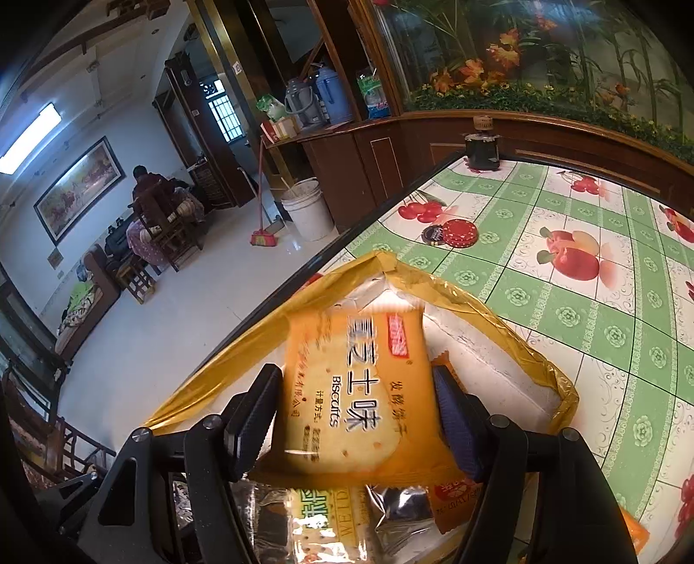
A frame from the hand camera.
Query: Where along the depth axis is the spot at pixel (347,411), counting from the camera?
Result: 3.8 in.
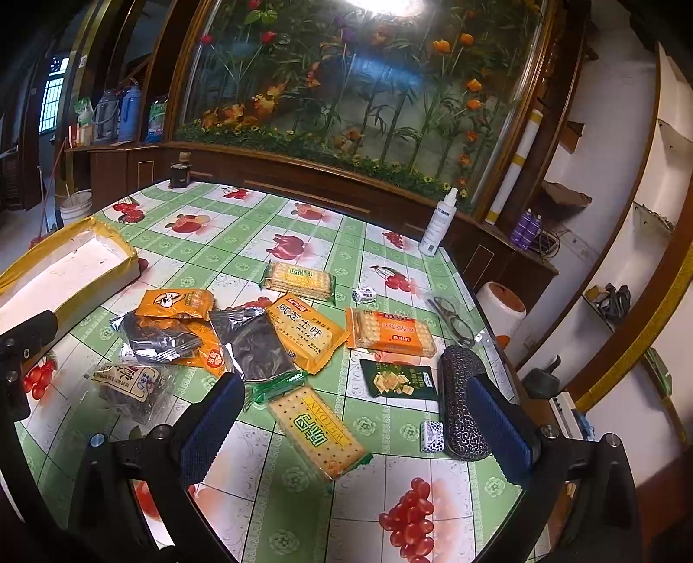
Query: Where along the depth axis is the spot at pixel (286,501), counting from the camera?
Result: 6.3 in.
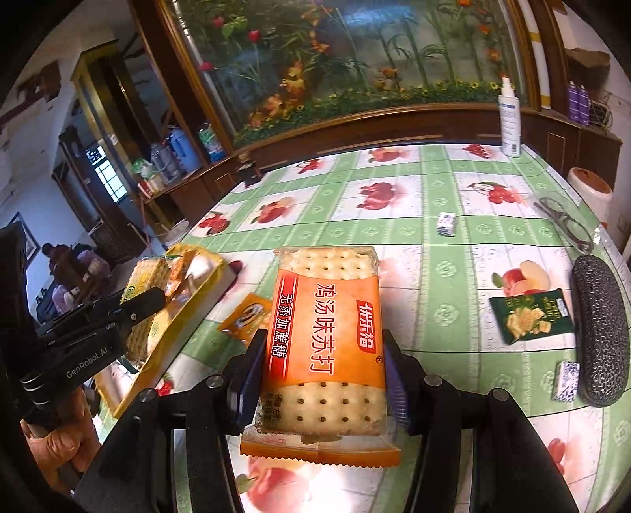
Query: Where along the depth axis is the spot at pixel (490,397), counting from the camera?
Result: 2.4 in.
